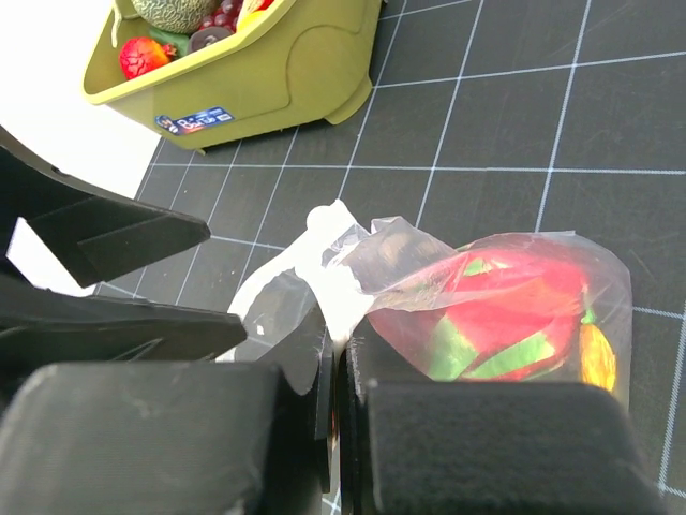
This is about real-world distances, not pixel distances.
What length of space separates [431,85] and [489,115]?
0.08 m

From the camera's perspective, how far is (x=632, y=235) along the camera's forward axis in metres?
0.31

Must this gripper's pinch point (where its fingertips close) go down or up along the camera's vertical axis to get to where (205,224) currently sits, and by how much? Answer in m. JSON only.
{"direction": "up", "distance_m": 0.037}

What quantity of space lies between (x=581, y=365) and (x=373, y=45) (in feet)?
1.43

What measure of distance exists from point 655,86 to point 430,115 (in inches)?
7.62

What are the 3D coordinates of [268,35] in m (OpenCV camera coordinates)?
(-0.069, -0.200, 0.378)

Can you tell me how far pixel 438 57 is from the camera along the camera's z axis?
0.46 metres

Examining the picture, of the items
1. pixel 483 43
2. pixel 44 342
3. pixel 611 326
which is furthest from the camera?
pixel 483 43

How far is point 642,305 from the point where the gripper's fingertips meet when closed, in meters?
0.26

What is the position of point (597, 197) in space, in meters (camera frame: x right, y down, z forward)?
(0.200, -0.047, 0.329)

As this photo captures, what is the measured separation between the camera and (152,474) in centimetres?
3.0

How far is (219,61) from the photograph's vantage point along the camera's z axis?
1.340 ft

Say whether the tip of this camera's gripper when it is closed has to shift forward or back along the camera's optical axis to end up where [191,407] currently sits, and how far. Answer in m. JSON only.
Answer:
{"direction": "back", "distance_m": 0.117}

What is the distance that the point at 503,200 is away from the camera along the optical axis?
1.214 feet

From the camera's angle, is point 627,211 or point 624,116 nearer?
point 627,211

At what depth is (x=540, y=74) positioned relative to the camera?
391 millimetres

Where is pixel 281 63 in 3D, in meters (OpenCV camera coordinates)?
(-0.062, -0.189, 0.410)

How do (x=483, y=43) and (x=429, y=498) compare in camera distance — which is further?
(x=483, y=43)

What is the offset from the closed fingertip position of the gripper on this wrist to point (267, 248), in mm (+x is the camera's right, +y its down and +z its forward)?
(-90, -28, 354)

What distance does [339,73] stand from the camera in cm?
44.7

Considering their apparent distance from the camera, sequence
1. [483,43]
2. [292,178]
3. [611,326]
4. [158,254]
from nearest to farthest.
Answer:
[158,254] < [611,326] < [483,43] < [292,178]

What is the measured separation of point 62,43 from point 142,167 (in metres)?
0.21

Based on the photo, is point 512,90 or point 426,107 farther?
point 426,107

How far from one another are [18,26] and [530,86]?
0.69m

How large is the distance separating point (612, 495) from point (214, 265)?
0.55 m

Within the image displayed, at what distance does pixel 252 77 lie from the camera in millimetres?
430

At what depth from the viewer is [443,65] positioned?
0.46 m
